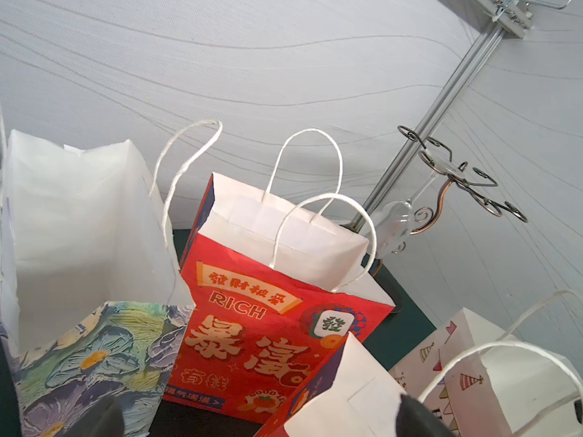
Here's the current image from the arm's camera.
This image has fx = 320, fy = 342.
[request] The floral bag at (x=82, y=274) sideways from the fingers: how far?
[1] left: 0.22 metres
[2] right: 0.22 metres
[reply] 1
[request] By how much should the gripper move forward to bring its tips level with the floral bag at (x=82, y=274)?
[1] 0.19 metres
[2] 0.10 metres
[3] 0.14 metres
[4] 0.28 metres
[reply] 4
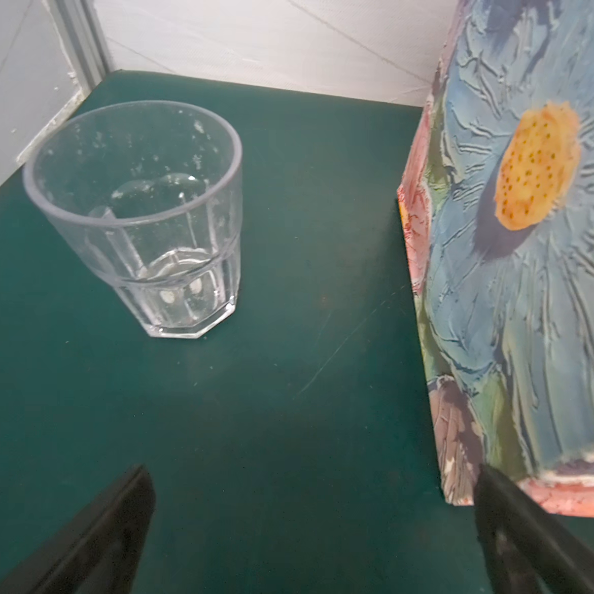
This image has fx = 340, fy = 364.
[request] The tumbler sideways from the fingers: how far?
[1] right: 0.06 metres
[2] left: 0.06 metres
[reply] 2
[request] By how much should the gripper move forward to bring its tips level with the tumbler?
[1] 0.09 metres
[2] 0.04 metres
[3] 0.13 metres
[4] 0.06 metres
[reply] 4
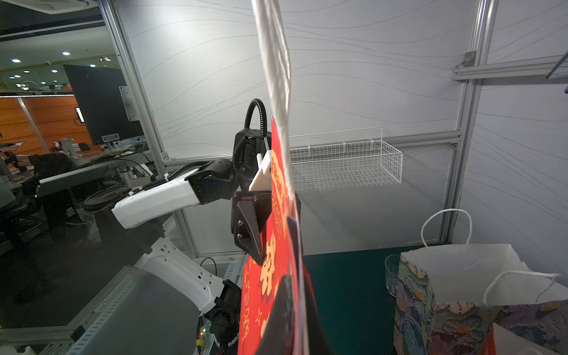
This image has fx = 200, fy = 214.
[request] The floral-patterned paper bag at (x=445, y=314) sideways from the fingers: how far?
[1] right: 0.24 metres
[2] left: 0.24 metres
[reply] 1
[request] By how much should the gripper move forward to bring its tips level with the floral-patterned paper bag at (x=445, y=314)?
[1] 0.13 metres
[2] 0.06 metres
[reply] 1
